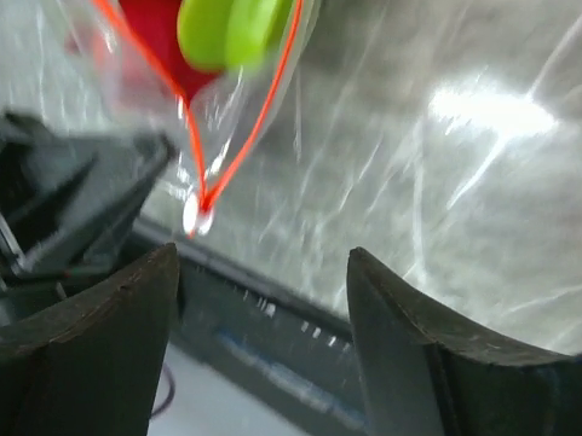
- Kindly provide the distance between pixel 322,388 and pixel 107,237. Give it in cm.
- 21.9 cm
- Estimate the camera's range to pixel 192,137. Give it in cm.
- 19.8 cm
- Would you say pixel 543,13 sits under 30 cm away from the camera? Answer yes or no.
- yes
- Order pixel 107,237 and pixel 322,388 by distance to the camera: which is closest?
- pixel 107,237
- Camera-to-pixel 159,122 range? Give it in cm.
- 20.2 cm
